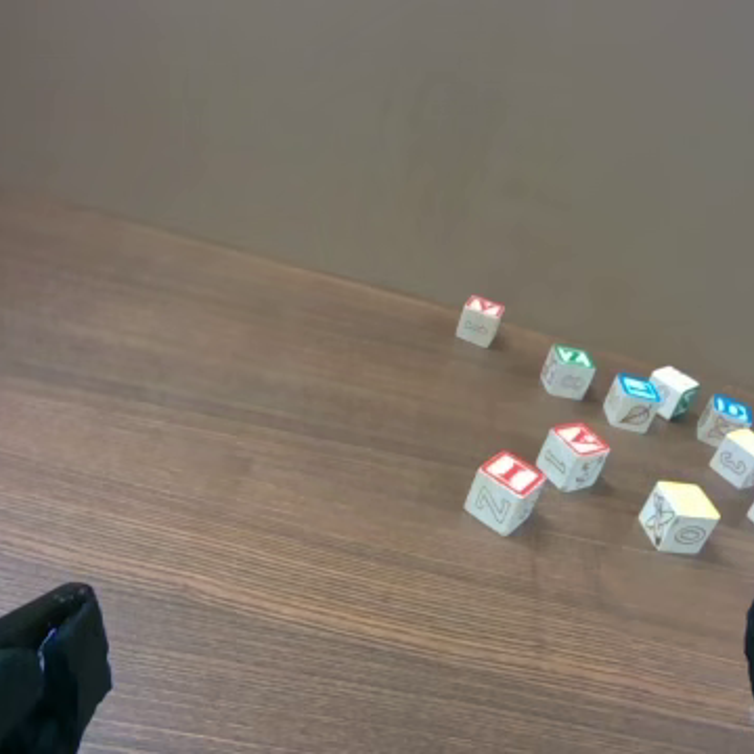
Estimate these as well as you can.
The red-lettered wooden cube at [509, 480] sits 11 inches from the gripper's fingertips.
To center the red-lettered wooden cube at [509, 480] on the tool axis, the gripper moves 2 inches to the right and 6 inches down.
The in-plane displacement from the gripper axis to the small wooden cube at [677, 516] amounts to 5 inches to the right and 7 inches down.
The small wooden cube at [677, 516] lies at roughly 15 inches from the camera.
